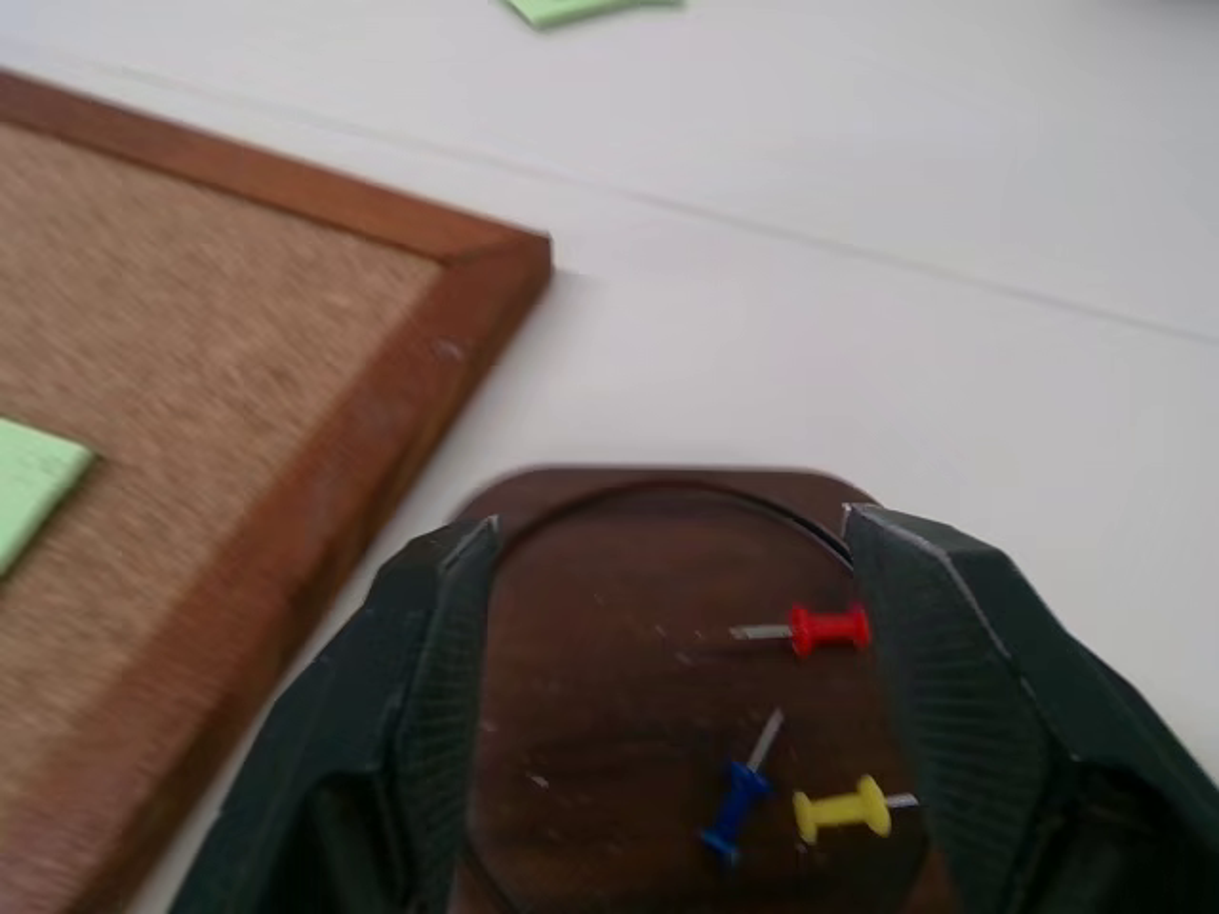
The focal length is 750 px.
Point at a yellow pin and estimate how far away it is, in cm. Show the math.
Location: (842, 814)
Edge pixels: (797, 820), (885, 805)
Size in the image = sqrt((885 - 797)^2 + (820 - 805)^2) = 89 px
True size ≈ 1.4 cm
Depth = focal length * true size / size in the image = 750 * 1.4 / 89 = 11.8 cm
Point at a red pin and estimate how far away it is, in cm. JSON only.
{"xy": [823, 625], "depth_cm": 13.5}
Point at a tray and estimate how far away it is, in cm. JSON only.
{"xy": [648, 764], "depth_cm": 12.5}
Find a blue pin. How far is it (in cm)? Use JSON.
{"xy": [734, 817], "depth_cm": 12.1}
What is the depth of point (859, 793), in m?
0.121
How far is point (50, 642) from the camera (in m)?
0.131
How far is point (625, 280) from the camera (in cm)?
20.8
